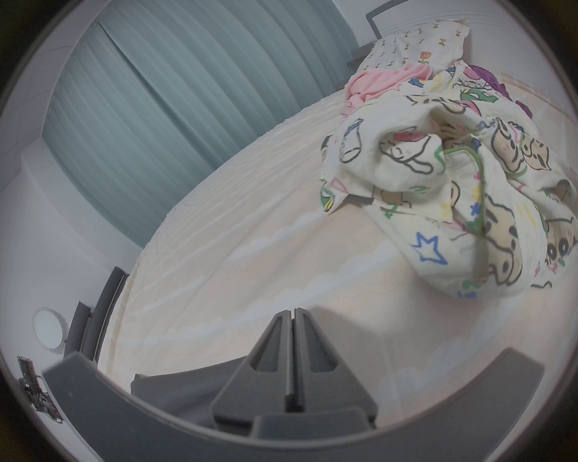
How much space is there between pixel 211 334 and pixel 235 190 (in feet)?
1.083

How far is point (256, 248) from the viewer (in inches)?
6.93

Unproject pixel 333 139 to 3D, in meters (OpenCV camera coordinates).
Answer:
(0.042, -0.086, 0.130)

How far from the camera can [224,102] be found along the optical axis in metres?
0.933

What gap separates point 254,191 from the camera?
29.7cm

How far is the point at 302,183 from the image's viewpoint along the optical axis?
0.214 m

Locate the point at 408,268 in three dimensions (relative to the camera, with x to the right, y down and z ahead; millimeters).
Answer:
(77, 24, 84)

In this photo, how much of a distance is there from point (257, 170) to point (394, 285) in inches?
15.12

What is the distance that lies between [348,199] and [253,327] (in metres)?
0.145

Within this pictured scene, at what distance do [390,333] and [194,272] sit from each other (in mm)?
264

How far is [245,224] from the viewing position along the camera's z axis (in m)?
0.227

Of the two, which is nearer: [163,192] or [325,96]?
[325,96]

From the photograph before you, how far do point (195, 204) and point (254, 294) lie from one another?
0.610 metres

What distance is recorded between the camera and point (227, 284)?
0.163 metres

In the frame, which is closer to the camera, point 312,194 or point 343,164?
point 343,164

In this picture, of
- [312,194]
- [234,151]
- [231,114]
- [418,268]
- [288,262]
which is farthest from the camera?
[234,151]

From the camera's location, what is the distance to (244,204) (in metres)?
0.281

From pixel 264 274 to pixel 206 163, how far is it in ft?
4.790

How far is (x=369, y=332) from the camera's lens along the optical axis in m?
0.074

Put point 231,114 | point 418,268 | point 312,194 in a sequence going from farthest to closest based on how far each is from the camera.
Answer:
point 231,114 → point 312,194 → point 418,268

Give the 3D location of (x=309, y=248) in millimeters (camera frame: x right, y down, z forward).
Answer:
(18, 15, 139)

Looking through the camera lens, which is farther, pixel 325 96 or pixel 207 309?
pixel 325 96

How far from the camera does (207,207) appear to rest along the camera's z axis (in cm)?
43.2
